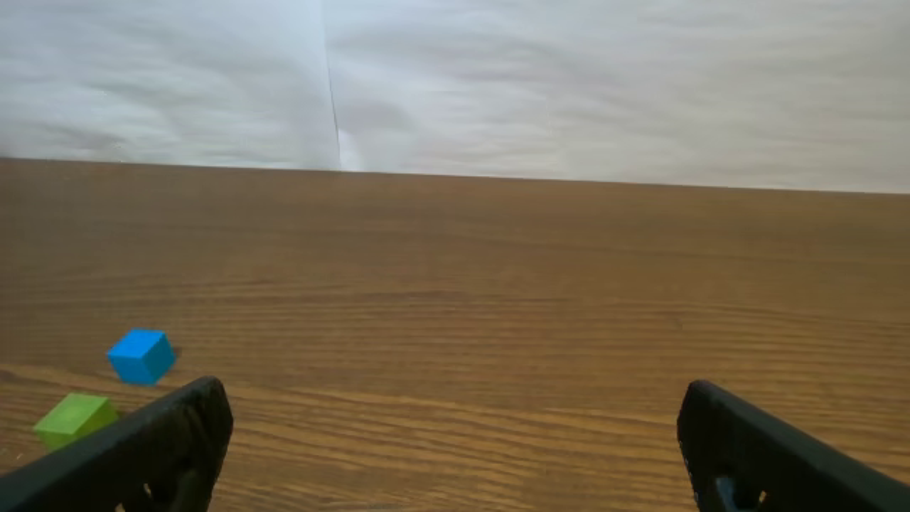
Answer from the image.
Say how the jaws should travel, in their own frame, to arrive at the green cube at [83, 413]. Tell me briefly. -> Estimate: 22.0 centimeters left, 13.4 centimeters down and 12.0 centimeters forward.
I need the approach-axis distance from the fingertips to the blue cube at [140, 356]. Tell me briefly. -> Around 17.0 centimeters to go.
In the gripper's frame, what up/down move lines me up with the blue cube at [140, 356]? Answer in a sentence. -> The up/down offset of the blue cube at [140, 356] from the tool axis, in the gripper's own frame, is 13.3 centimeters down.
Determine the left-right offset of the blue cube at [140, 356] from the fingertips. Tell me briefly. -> Around 21.7 centimeters left.
